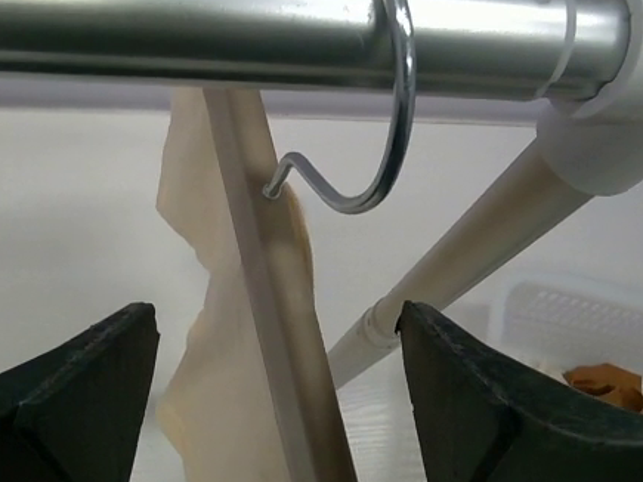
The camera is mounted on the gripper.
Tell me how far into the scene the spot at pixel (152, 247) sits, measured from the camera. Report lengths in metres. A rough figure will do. The depth is 0.53 metres.
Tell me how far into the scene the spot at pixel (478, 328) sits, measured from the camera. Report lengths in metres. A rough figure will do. The depth is 0.58 metres.
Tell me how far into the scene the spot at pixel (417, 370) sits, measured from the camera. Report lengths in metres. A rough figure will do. The depth is 0.13 metres.
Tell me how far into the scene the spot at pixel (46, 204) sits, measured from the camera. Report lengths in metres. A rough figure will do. The depth is 0.52 metres.
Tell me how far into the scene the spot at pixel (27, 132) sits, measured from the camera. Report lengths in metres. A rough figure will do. The depth is 0.54 metres.
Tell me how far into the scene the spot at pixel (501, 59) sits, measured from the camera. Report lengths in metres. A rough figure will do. The depth is 0.09 metres.
